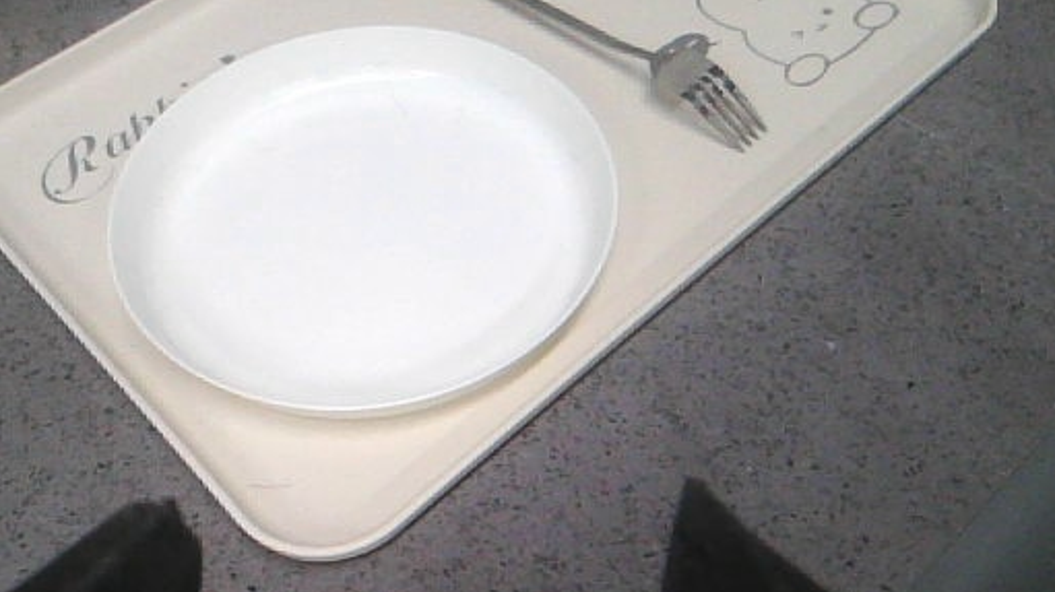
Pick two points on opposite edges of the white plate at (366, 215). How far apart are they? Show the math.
Physical size ≈ 18.0 cm
Opposite edges: (110, 220), (614, 220)
Size in pixels = 614 − 110 = 504 px
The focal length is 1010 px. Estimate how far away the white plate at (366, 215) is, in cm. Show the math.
Distance from the camera = focal length × physical size ÷ size in pixels = 1010 × 18.0 ÷ 504 = 36.1 cm
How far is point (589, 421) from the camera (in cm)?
33.0
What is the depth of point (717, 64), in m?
0.40
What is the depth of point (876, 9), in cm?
43.1
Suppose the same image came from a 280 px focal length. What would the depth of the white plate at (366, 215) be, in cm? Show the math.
Distance from the camera = focal length × physical size ÷ size in pixels = 280 × 18.0 ÷ 504 = 10.0 cm
